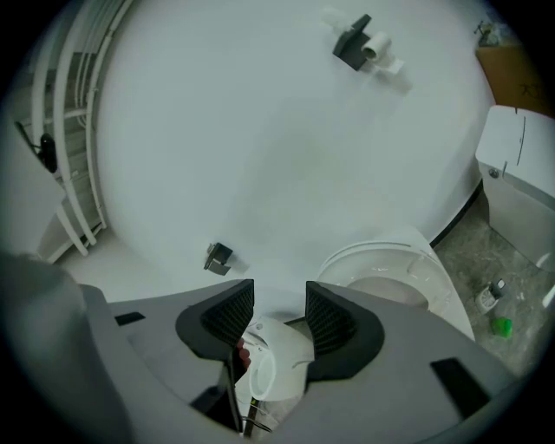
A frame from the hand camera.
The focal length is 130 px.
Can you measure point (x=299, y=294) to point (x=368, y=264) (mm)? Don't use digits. seven hundred sixty-two millimetres
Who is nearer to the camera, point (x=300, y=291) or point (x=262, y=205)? point (x=262, y=205)
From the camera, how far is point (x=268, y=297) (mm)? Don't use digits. nine hundred fifty-eight millimetres
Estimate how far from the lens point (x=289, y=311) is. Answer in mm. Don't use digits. one thousand eighty-two millimetres
